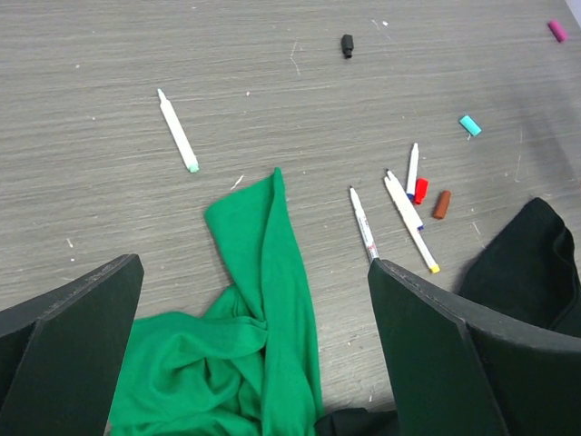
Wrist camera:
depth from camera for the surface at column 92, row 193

39.4 cm

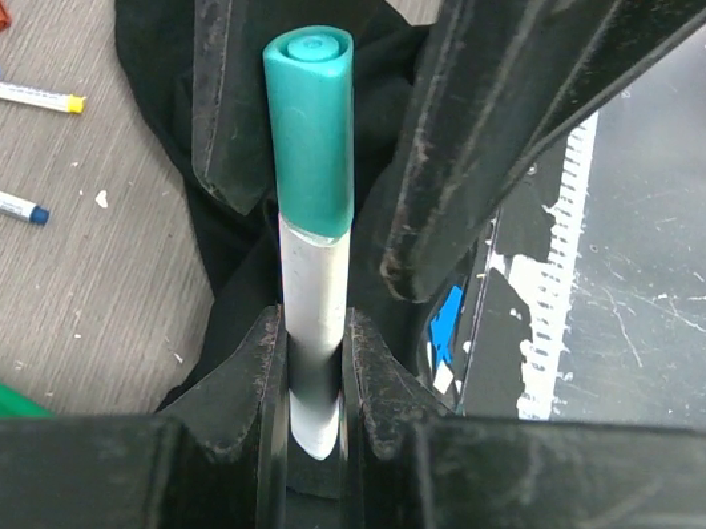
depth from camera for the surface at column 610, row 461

3.4 cm

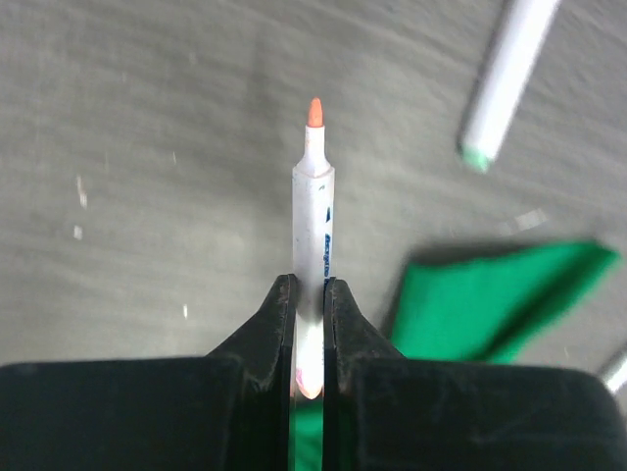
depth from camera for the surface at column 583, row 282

20.2 cm

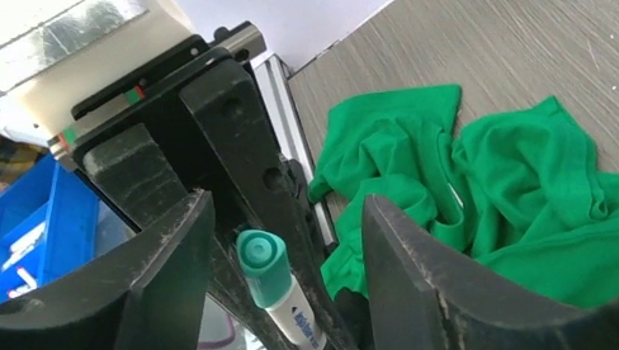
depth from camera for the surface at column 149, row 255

9.7 cm

